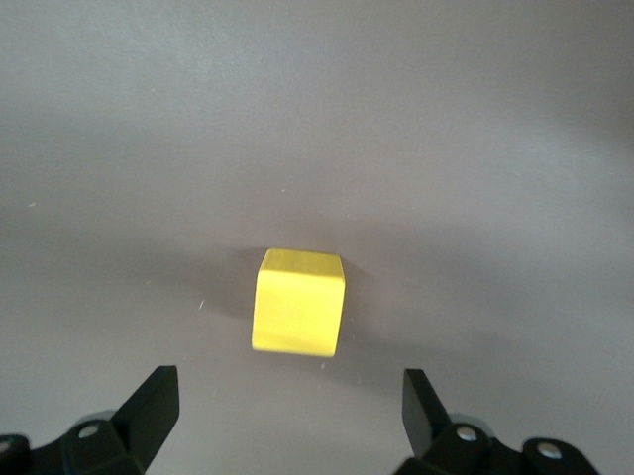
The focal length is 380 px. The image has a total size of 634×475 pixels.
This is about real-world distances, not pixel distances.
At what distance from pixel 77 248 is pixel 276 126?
162 millimetres

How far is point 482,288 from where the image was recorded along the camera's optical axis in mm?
267

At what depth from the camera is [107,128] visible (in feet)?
0.80

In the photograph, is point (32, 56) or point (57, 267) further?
point (57, 267)

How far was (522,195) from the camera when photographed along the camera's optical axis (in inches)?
9.89

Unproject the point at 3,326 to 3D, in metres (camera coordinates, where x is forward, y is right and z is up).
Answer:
(0.278, -0.231, -0.064)

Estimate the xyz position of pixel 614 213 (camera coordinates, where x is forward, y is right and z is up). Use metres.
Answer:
(0.253, 0.197, 0.017)

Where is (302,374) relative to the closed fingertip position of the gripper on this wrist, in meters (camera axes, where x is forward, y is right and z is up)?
(0.121, -0.002, -0.041)

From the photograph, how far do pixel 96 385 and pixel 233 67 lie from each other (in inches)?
9.94

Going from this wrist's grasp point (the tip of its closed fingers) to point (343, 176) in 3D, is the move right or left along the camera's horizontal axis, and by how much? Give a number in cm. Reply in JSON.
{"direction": "right", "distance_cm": 2.6}

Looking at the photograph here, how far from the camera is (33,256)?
26.5 cm

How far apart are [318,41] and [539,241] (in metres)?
0.20

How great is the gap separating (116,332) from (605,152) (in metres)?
0.36

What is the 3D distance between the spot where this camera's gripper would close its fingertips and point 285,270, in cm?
7.1

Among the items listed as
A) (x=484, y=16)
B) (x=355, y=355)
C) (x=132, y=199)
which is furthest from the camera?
(x=355, y=355)

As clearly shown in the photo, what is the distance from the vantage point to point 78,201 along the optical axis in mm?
255

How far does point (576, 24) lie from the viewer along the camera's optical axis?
22.6cm

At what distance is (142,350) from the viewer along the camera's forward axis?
281 millimetres

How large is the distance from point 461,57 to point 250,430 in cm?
30.3

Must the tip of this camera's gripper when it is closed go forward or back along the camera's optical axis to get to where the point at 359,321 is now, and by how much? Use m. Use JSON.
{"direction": "forward", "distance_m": 0.110}

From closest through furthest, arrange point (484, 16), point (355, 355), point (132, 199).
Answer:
1. point (484, 16)
2. point (132, 199)
3. point (355, 355)

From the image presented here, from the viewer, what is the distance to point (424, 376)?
138 millimetres

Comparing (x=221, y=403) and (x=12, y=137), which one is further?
(x=221, y=403)

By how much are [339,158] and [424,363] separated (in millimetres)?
161

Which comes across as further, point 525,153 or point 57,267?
point 57,267

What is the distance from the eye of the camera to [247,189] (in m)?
0.25

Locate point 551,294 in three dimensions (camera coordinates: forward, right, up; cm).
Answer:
(26.8, 16.3, -3.9)
